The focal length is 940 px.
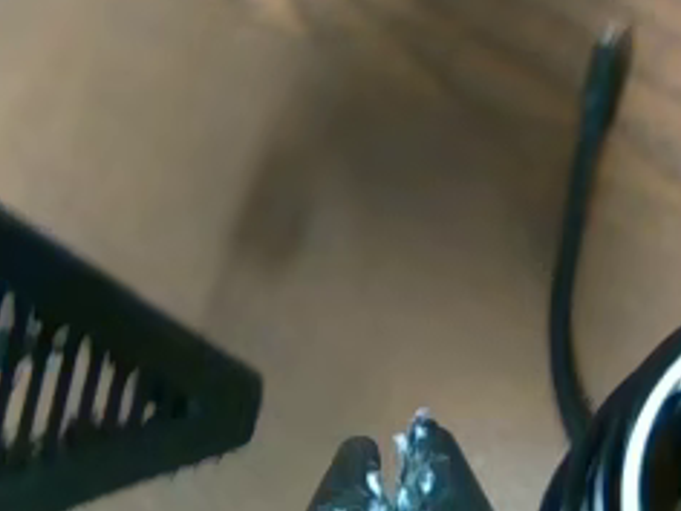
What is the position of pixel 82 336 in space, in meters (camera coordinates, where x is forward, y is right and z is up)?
(0.155, -0.042, -0.013)

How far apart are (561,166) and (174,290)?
0.497 feet

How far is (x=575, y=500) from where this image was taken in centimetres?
20.8

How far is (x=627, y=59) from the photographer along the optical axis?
0.27 m

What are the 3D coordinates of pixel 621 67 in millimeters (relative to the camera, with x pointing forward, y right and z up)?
(265, 82, 54)

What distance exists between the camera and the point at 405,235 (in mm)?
293

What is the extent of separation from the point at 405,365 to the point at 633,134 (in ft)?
0.30

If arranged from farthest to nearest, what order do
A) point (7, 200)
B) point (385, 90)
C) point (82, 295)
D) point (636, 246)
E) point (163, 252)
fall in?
point (7, 200)
point (163, 252)
point (385, 90)
point (636, 246)
point (82, 295)

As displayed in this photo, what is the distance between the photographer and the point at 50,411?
15.9cm

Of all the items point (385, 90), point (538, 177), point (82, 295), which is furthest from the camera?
point (385, 90)

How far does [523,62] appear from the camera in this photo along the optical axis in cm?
28.8

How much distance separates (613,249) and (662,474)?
0.07m

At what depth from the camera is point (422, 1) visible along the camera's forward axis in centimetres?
32.2

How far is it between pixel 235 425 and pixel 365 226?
0.14 m

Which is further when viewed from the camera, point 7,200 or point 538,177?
point 7,200

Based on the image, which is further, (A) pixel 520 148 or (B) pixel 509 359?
(A) pixel 520 148

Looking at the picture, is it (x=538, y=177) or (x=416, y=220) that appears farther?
(x=416, y=220)

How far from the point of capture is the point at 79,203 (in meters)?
0.40

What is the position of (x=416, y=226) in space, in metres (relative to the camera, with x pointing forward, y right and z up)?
(0.291, 0.024, 0.009)

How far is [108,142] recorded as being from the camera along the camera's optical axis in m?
0.40

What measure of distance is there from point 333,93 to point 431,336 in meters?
0.10

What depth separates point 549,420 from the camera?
0.802ft

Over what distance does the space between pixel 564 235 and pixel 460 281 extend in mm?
35
